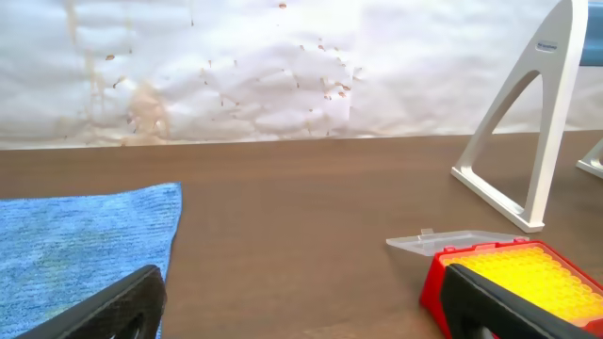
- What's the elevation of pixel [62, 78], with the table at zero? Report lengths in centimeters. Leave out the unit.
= 12
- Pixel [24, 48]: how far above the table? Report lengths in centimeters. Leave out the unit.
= 17
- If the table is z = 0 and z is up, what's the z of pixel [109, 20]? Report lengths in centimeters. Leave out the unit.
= 21
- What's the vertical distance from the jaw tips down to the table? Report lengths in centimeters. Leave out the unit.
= 18
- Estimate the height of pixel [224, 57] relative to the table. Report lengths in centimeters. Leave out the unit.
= 16
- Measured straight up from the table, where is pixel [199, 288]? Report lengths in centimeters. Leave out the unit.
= 0
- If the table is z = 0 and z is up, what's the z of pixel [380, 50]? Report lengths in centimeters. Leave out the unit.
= 18
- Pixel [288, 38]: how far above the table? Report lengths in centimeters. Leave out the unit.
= 19
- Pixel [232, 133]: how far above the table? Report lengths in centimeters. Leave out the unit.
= 2
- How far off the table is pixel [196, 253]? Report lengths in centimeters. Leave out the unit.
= 0
